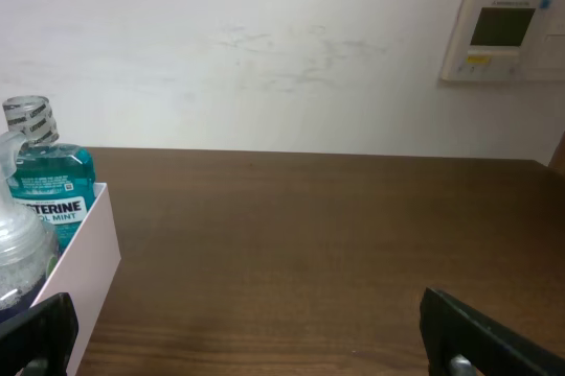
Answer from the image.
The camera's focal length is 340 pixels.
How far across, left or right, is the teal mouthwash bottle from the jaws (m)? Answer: Left 0.156 metres.
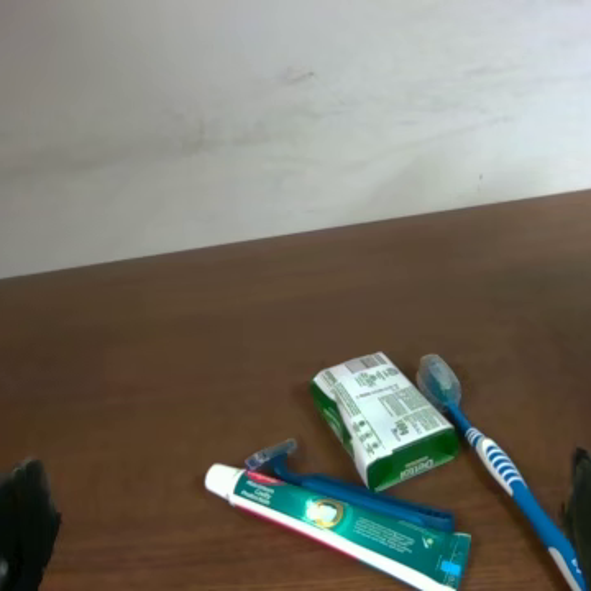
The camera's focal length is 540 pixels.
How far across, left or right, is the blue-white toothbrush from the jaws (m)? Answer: Right 0.078 metres.
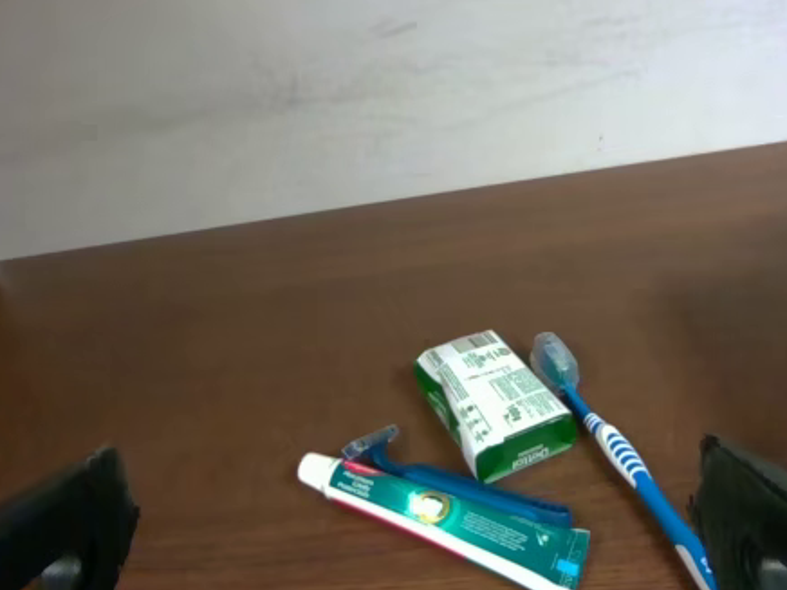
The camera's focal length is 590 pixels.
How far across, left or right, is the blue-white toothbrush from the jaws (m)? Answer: Right 0.078 metres.
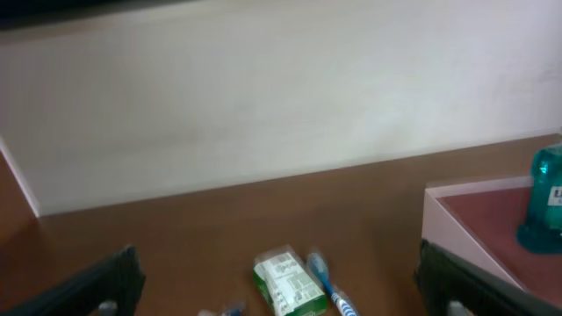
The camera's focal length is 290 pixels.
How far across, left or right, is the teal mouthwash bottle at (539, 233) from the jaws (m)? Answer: Right 0.309 metres.
